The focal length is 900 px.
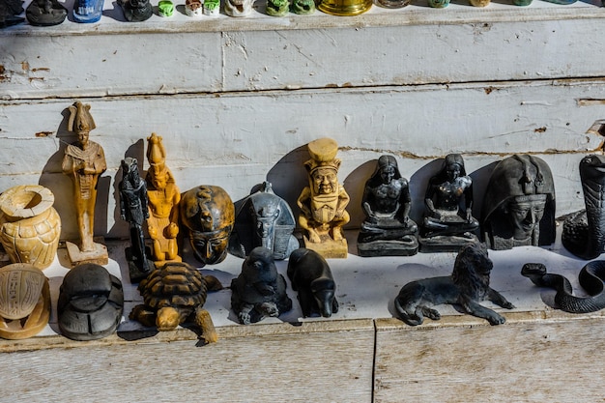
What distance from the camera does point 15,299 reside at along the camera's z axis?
3012 mm

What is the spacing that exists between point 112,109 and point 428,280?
4.22ft

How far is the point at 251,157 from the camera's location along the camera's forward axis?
3.40 meters

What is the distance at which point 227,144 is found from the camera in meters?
3.36

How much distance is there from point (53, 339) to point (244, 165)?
940 millimetres

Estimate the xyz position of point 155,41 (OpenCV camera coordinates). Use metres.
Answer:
(-0.51, -0.56, 3.15)

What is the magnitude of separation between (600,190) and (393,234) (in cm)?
77

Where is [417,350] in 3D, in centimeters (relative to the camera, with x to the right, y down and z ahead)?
(41, 53, 319)

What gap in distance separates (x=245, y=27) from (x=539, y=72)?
1.10 metres

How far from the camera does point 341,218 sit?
3391mm

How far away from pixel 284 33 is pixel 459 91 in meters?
0.69

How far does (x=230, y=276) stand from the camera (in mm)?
3320

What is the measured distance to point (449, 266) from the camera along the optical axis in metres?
3.40

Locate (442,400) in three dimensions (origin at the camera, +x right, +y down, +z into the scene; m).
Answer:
(0.51, 0.73, 3.31)

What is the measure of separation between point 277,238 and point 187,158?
45 centimetres

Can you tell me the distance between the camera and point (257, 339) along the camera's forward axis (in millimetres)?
3109

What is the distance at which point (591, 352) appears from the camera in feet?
10.8

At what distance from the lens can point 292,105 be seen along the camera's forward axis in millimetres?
3305
